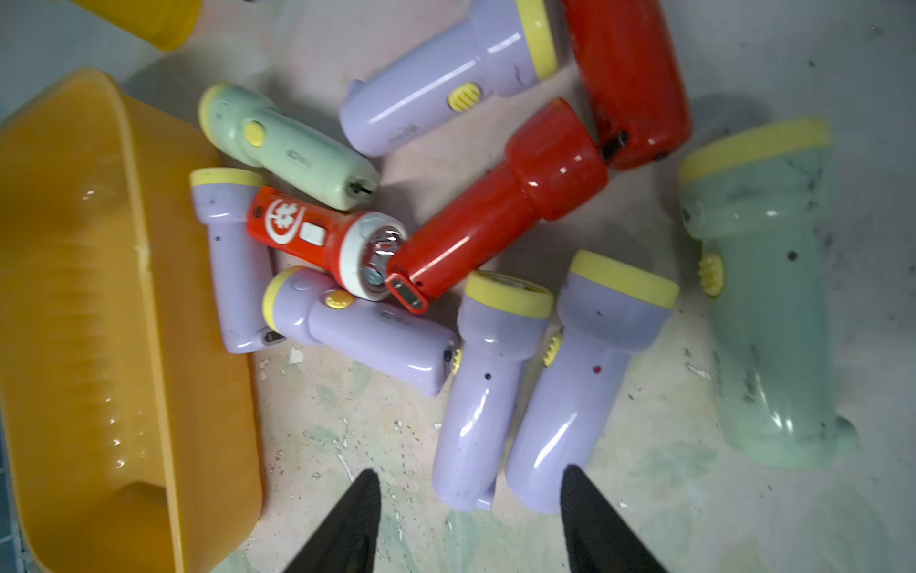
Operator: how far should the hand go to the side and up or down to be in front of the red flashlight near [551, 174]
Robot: Correction is 3.9 cm right and 6.9 cm up.
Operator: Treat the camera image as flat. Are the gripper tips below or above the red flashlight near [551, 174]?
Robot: In the camera image, the gripper tips are below the red flashlight near [551, 174].
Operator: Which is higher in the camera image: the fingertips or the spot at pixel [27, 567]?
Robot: In the camera image, the fingertips appear higher than the spot at pixel [27, 567].
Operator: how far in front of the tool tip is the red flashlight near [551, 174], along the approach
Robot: 9.0 cm along the approach axis.
